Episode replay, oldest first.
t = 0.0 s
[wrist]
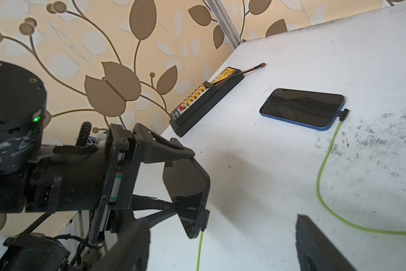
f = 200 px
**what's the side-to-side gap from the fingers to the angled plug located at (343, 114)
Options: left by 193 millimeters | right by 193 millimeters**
right by 193 millimeters

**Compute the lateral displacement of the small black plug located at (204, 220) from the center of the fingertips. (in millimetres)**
left by 17 millimeters

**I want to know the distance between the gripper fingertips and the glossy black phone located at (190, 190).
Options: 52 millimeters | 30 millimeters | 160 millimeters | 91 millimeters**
160 millimeters

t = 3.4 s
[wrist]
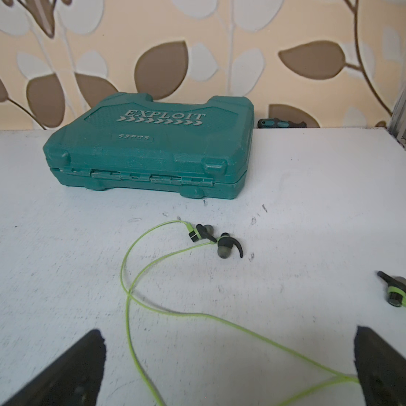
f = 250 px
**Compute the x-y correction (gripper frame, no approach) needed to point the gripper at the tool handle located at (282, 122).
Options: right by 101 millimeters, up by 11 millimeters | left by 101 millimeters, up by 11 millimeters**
right by 101 millimeters, up by 11 millimeters

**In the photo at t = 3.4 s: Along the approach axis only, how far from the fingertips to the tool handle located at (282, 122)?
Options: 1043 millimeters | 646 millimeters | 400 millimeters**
400 millimeters

